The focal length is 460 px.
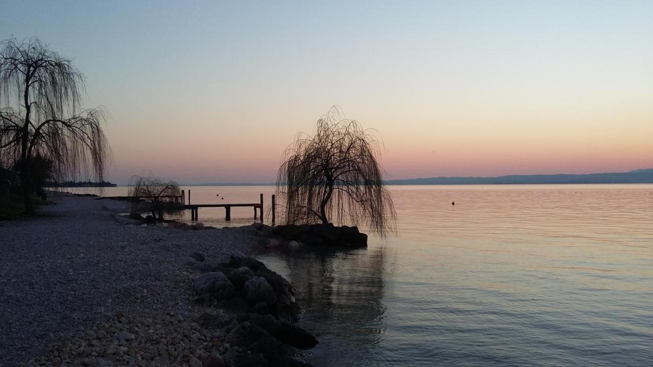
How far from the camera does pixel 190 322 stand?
7832 mm

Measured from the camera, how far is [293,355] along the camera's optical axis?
292 inches

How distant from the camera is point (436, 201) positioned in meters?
68.4

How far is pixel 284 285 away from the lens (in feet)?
37.9

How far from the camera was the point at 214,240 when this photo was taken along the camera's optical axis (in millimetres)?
19375

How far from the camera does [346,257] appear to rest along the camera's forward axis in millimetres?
18922

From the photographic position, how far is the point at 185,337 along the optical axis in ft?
23.4

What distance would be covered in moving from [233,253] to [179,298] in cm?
759

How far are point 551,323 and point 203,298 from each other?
7.26 meters

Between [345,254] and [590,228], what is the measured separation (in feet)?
57.4

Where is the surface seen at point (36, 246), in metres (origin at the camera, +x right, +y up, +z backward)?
(-8.14, -1.79, -12.88)

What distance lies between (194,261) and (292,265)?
4873mm

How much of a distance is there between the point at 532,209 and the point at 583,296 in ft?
122

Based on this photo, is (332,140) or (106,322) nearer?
(106,322)

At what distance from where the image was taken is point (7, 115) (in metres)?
20.1

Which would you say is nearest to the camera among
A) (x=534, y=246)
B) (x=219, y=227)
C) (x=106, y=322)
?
(x=106, y=322)

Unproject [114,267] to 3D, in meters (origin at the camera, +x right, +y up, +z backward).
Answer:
(-4.80, -1.89, -10.34)

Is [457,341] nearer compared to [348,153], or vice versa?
[457,341]

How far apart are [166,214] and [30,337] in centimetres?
3950

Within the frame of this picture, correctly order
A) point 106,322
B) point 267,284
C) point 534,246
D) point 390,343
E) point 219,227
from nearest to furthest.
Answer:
point 106,322, point 390,343, point 267,284, point 534,246, point 219,227

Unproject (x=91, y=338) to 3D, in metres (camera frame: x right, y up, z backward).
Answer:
(-3.19, -2.10, -6.20)

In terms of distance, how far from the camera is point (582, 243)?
2152cm
